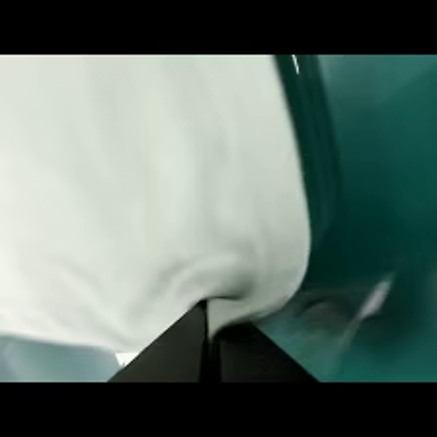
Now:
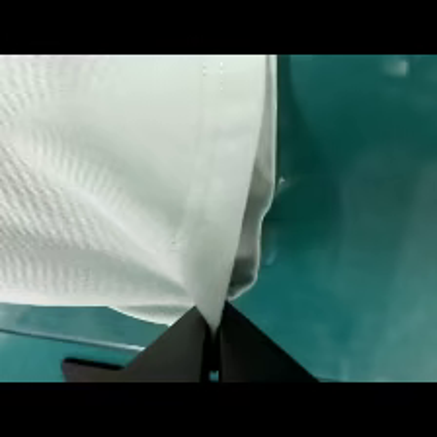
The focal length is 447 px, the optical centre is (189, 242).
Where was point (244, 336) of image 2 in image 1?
on the gripper
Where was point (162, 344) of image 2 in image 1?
on the gripper
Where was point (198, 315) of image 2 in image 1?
on the gripper
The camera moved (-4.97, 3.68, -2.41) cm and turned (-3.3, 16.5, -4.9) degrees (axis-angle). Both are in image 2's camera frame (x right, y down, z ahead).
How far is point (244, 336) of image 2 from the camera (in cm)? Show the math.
Same point in image 1: it moves with the camera, so can't triangulate
Depth: about 15.2 cm
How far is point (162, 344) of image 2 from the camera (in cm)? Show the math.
Same point in image 1: it moves with the camera, so can't triangulate
Depth: about 14.9 cm
